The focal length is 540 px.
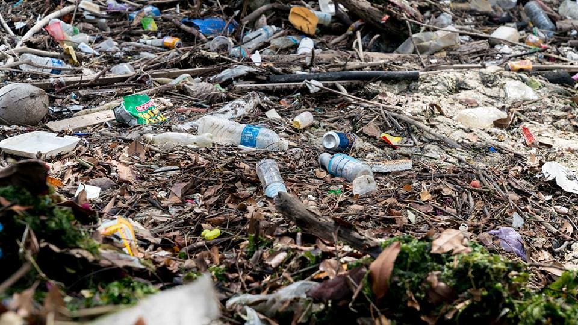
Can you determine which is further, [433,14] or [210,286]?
[433,14]

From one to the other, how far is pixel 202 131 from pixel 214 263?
1.88m

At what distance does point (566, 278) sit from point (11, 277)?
1.77 meters

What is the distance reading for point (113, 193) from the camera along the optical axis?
120 inches

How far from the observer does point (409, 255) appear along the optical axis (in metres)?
1.78

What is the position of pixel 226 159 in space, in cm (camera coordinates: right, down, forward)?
(-41, -2, 356)

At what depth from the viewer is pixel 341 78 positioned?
17.1 ft

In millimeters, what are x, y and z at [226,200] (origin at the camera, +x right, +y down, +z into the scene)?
(-355, 214, 3045)

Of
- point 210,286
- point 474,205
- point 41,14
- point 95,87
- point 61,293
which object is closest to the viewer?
point 210,286

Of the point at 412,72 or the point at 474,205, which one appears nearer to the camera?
the point at 474,205

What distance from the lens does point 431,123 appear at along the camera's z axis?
464 centimetres

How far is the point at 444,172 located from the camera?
3783 millimetres

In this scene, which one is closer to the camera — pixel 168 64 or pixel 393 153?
pixel 393 153

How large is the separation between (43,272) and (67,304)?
243 millimetres

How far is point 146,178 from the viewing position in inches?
130

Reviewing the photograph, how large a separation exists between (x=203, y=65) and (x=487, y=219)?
338 cm

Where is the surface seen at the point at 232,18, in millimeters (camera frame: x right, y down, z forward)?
(-696, -1778, 6676)

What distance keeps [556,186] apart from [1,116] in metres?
4.10

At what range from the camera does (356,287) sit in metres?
1.75

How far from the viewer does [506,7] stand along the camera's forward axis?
8.21m

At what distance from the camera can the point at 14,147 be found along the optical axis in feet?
11.5

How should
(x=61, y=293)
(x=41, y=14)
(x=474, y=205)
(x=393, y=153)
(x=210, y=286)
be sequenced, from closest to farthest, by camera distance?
(x=210, y=286) → (x=61, y=293) → (x=474, y=205) → (x=393, y=153) → (x=41, y=14)

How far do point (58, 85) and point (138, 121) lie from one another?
1.15m
